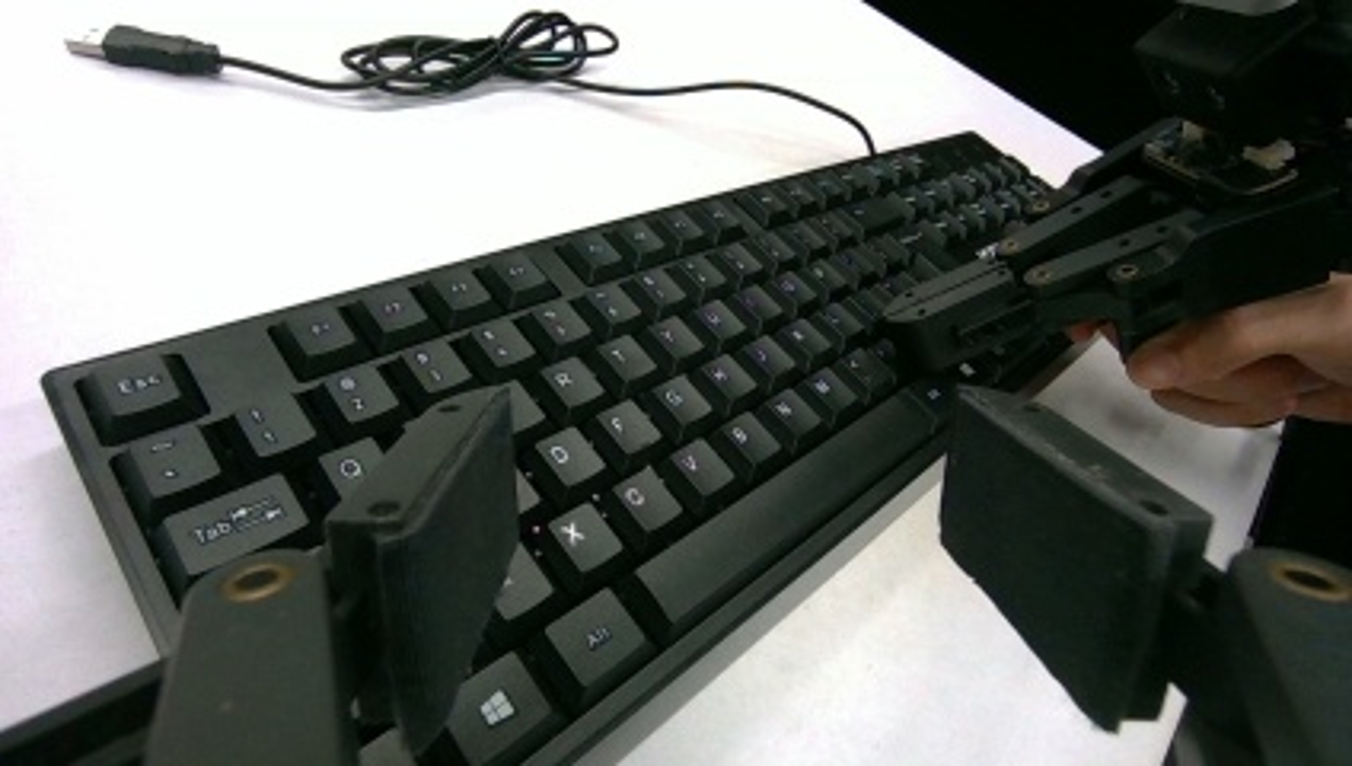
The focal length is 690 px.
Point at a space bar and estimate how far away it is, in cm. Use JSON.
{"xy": [696, 572], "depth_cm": 16.0}
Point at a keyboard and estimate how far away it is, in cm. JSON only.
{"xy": [728, 422], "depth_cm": 19.0}
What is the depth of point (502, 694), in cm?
13.0
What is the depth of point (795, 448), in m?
0.196
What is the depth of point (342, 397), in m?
0.159
